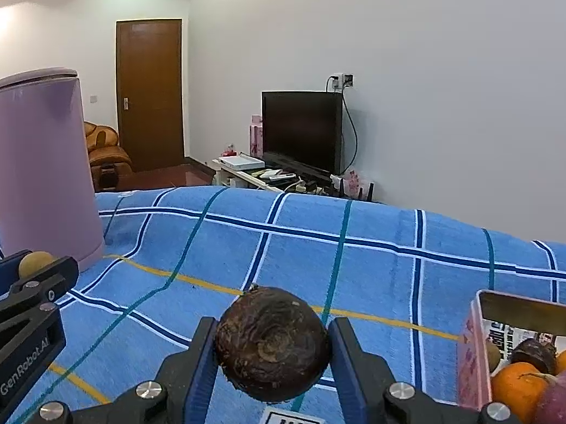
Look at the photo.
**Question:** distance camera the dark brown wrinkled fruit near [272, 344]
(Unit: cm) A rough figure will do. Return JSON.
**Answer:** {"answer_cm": 10}

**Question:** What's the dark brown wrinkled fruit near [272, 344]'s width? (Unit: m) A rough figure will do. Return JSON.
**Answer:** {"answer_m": 0.04}

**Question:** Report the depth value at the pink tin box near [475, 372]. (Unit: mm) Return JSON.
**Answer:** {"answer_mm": 168}

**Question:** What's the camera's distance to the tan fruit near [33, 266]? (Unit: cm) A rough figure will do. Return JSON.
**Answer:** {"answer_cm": 15}

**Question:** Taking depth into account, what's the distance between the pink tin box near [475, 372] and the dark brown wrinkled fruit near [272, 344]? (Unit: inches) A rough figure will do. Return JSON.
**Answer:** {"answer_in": 6}

